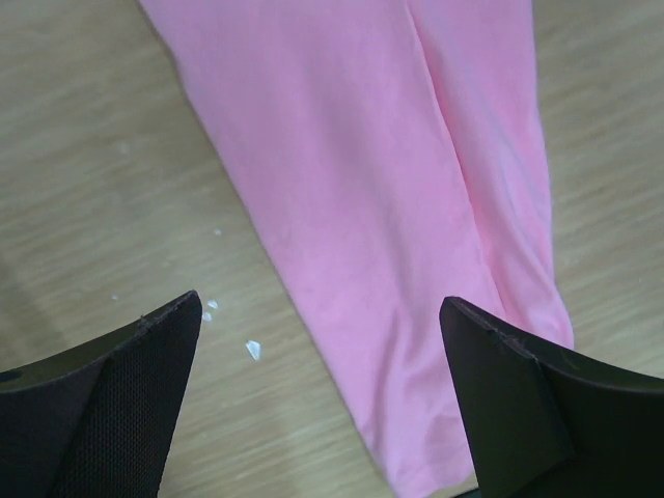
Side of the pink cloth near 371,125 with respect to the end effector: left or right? right
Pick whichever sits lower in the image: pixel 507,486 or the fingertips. pixel 507,486
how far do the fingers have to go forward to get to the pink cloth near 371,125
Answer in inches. 5.4
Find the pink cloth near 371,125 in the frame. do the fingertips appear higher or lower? lower
